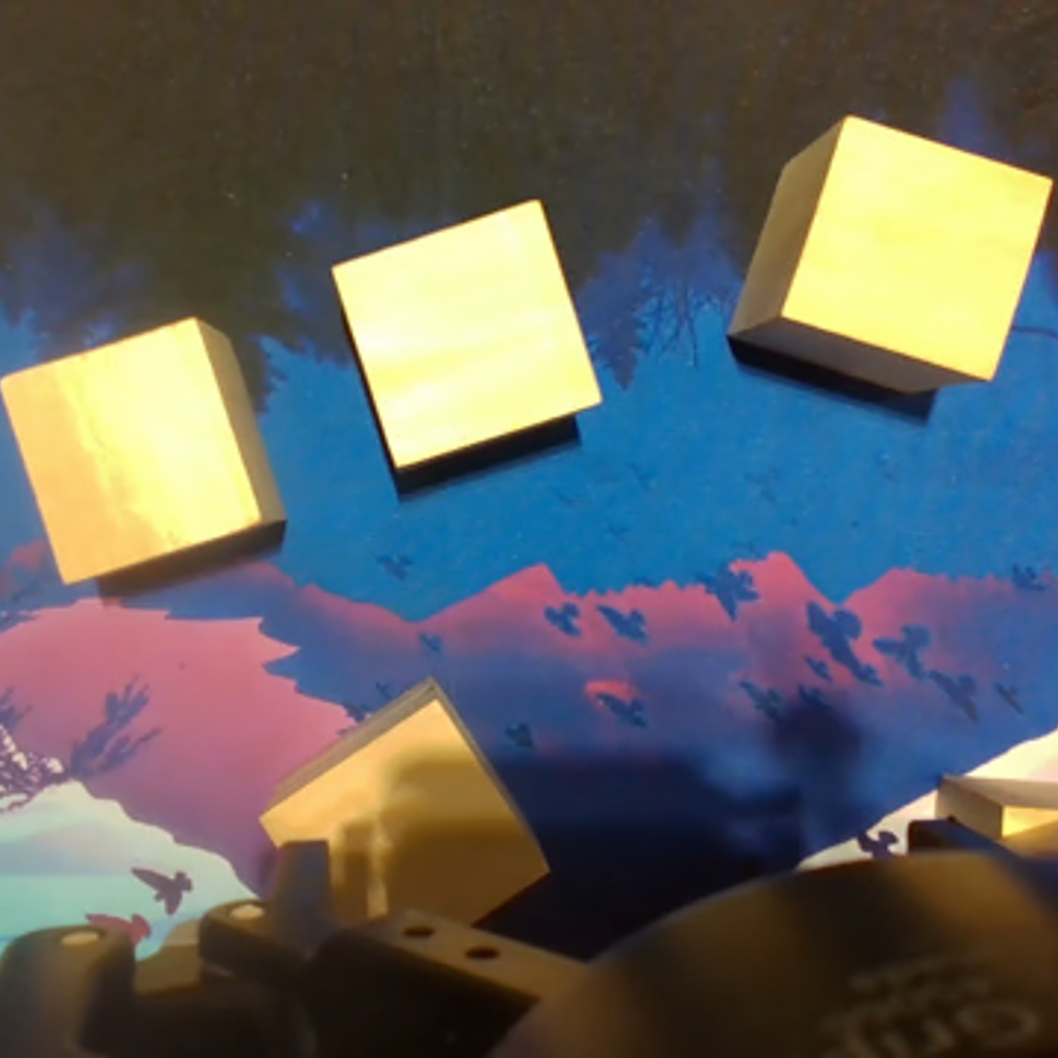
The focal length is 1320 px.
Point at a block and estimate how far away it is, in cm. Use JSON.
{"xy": [897, 245], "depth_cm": 36.3}
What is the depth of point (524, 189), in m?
0.422
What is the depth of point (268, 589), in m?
0.426
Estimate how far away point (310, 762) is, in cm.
41.1
